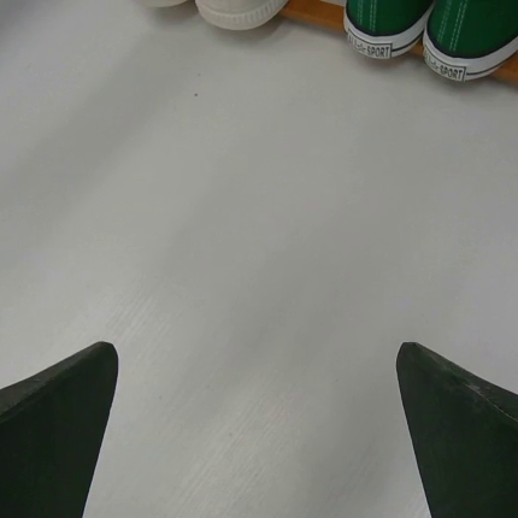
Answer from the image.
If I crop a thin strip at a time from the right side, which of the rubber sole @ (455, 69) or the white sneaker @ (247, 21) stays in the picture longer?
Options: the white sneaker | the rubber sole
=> the white sneaker
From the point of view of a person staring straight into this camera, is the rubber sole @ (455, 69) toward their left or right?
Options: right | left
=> left
